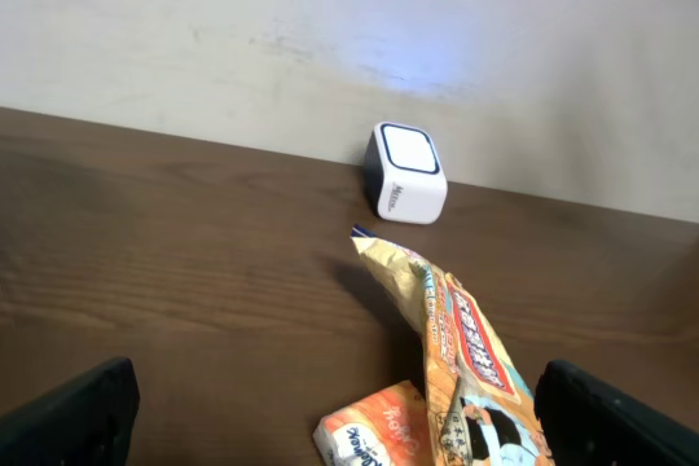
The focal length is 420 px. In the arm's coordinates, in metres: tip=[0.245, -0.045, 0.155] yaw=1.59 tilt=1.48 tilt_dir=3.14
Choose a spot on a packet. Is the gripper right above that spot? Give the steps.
Packet: at (484, 427)
Spot straight below the gripper: below the picture
Error right in the picture ≈ 0.102 m
Error up in the picture ≈ 0.062 m
Picture right, in the arm's axes = (cos(yaw), sin(yaw)) = (cos(1.59), sin(1.59)) = (-0.019, 1.000)
Picture up, in the arm's axes = (-sin(yaw), cos(yaw)) = (-1.000, -0.019)
Move = error right × picture right + error up × picture up = 0.102 × (-0.019, 1.000) + 0.062 × (-1.000, -0.019) = (-0.064, 0.101) m
Goal = tip + move = (0.245, -0.045) + (-0.064, 0.101) = (0.181, 0.056) m
Length of the move = √((-0.064)² + 0.101²) = 0.120 m
Lined up (within 0.02 m)? 0.120 ≥ 0.02, so no
